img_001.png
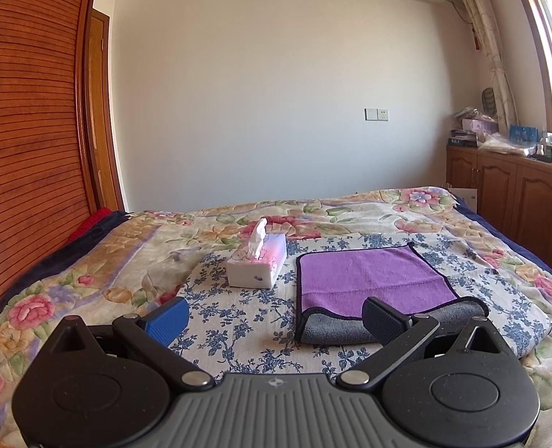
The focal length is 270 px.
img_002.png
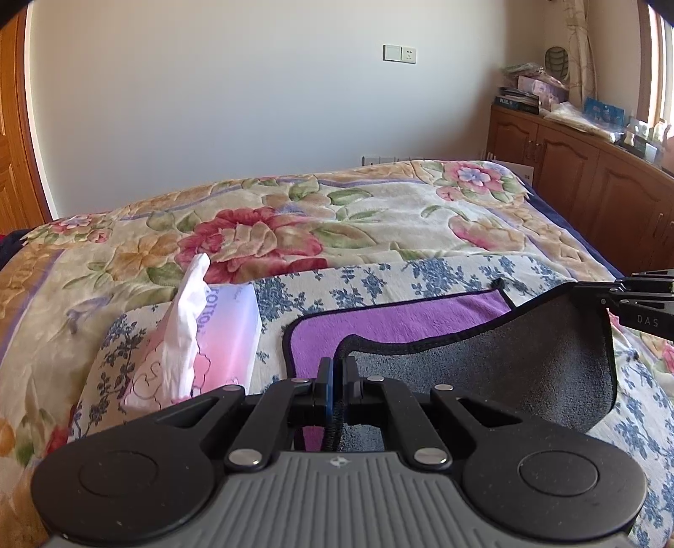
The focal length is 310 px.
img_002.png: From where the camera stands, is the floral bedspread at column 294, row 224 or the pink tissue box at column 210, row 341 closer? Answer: the pink tissue box
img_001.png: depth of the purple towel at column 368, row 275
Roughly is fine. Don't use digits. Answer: forty-eight centimetres
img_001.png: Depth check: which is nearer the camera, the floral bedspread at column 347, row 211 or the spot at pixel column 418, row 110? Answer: the floral bedspread at column 347, row 211
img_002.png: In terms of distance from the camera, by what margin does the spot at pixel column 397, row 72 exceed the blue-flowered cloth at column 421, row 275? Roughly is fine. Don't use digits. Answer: eighty centimetres
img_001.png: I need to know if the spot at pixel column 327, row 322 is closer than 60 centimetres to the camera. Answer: yes
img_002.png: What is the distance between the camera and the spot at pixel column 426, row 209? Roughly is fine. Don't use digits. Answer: sixty-two centimetres
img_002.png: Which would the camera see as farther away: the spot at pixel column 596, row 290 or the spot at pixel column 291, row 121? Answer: the spot at pixel column 291, row 121
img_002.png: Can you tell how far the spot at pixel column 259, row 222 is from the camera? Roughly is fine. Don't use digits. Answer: fifty-seven centimetres
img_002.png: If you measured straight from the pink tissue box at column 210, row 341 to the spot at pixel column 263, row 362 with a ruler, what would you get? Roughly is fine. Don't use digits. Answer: seven centimetres
